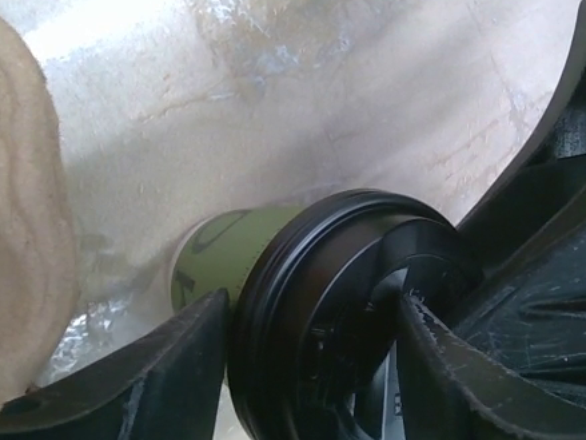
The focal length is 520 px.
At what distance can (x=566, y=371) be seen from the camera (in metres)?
0.139

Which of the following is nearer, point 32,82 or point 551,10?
point 32,82

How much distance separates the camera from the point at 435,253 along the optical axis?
0.149m

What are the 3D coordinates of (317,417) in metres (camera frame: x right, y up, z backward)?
(0.006, -0.050, -0.133)

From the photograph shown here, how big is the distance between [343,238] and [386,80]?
6.61 inches

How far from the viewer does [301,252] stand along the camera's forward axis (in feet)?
0.455

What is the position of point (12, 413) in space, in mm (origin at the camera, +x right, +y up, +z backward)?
(-37, -26, -71)

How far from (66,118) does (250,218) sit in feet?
0.265

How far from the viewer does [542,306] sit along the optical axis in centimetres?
13.5

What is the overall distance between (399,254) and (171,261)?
121 millimetres

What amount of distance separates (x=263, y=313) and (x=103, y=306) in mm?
109

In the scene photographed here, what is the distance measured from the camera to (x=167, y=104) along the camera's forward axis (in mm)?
224

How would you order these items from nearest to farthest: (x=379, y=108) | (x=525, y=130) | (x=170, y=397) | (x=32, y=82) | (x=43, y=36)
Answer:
(x=170, y=397)
(x=32, y=82)
(x=43, y=36)
(x=379, y=108)
(x=525, y=130)

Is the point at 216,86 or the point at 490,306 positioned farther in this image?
the point at 216,86

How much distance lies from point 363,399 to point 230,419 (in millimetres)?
135

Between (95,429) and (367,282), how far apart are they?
0.084 m

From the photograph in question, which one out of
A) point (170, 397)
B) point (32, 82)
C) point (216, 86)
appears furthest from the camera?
point (216, 86)

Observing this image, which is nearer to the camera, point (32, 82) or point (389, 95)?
point (32, 82)

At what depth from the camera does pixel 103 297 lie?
0.218 metres

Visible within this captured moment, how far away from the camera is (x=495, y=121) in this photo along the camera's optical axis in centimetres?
33.2

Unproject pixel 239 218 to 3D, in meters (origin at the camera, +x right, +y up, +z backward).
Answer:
(-0.020, 0.001, -0.202)

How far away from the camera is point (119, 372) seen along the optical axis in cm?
9.1

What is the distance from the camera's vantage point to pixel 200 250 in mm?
203
